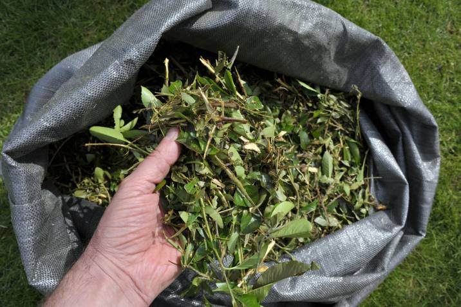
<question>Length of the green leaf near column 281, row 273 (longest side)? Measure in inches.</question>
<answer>Around 2.0 inches long.</answer>
